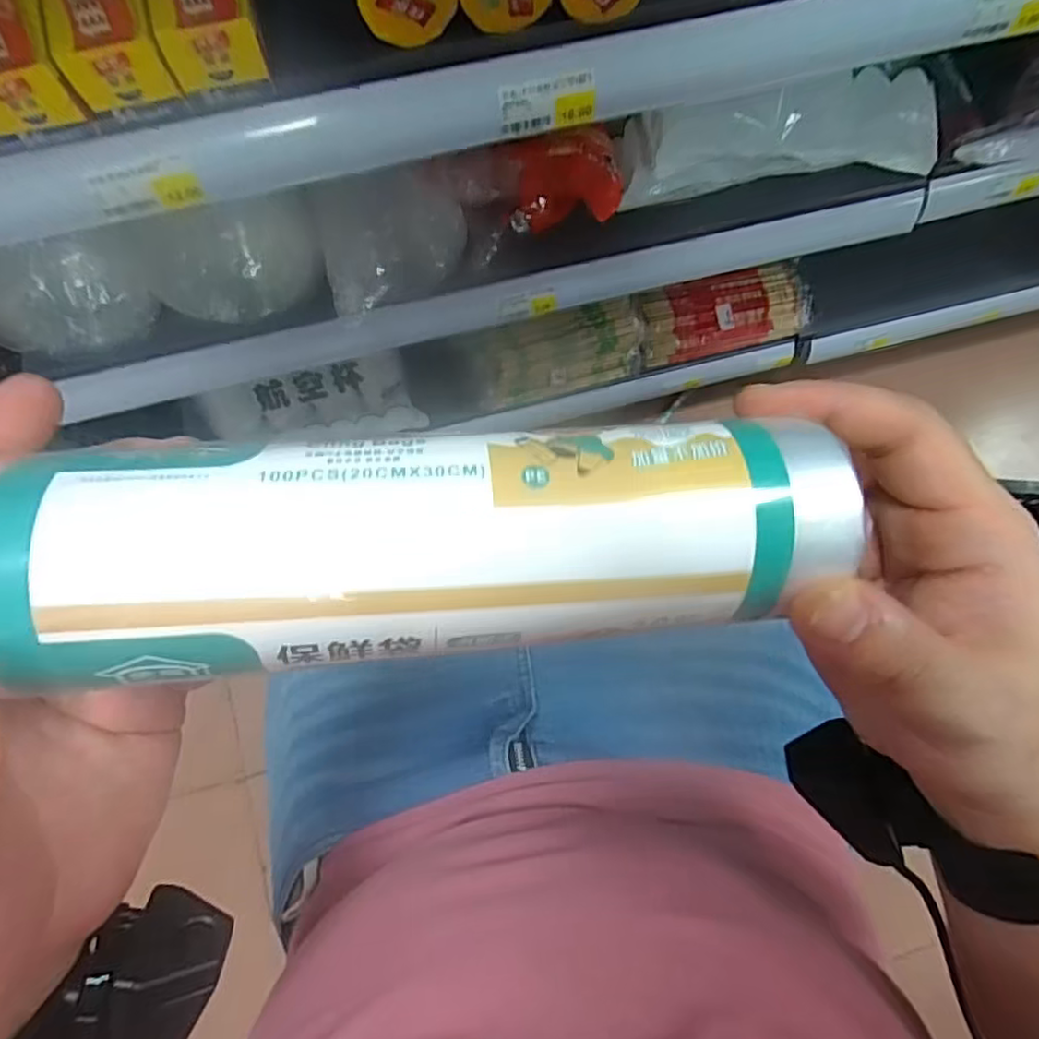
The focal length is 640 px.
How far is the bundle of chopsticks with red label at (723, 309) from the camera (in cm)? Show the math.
Edges: (642, 332), (809, 293)
Physical size ≈ 24.7 cm
Apparent size = √((809 − 642)² + (332 − 293)²) = 171 px
Depth = focal length × physical size ÷ apparent size = 640 × 24.7 ÷ 171 = 92.4 cm
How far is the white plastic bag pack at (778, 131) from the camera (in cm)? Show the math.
Edges: (620, 153), (937, 116)
Physical size ≈ 27.0 cm
Apparent size = √((937 − 620)² + (153 − 116)²) = 319 px
Depth = focal length × physical size ÷ apparent size = 640 × 27.0 ÷ 319 = 54.2 cm
